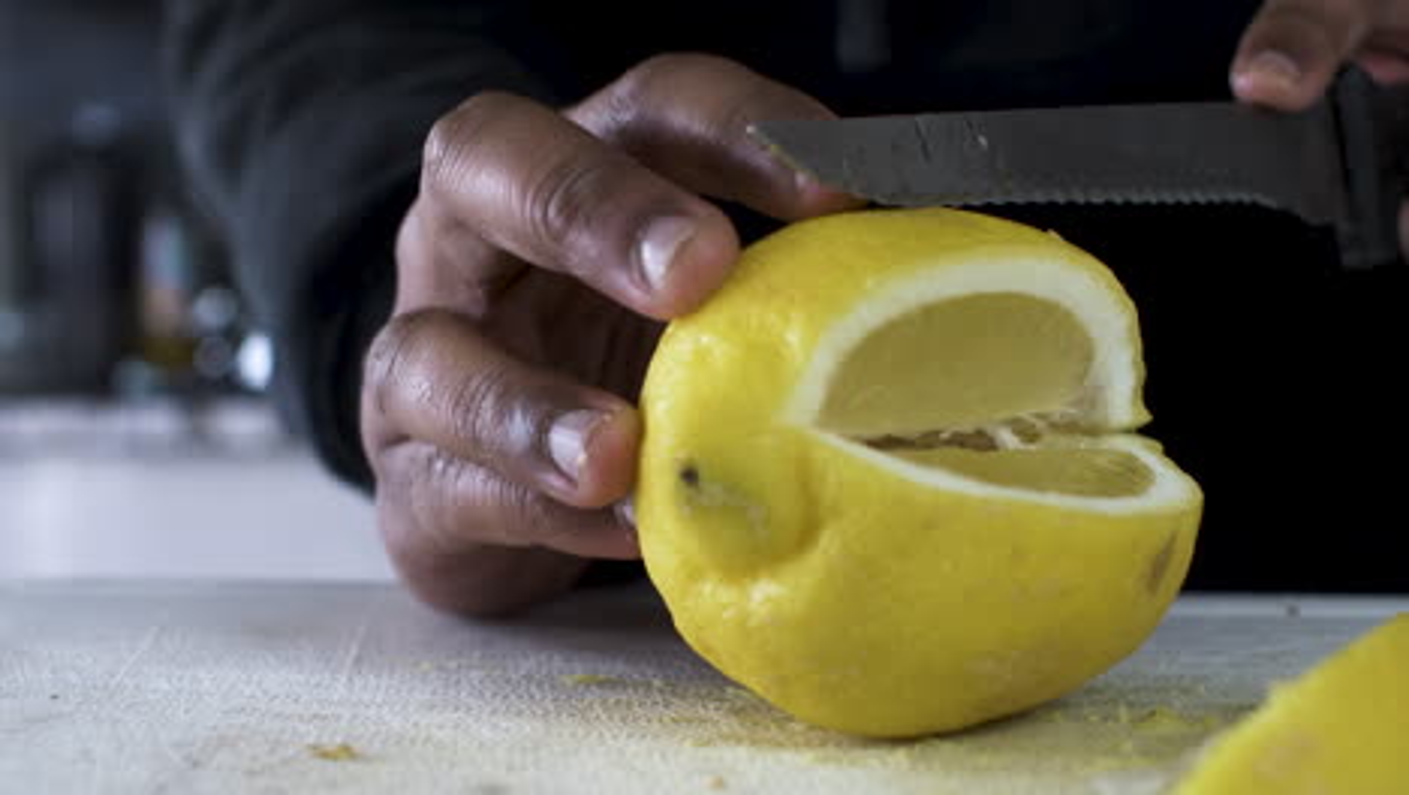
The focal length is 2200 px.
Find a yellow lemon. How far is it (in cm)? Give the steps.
Pixel: (907, 474)
Opposite edges: (648, 420), (1196, 528)
Apparent span = sqrt((1196 - 648)**2 + (528 - 420)**2) = 559 px
Physical span ~ 7.8 cm
Depth = focal length * physical span / apparent span = 2200 * 7.8 / 559 = 30.7 cm
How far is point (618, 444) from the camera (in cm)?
31.8
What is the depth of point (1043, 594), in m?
0.305
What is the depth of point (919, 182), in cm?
33.0
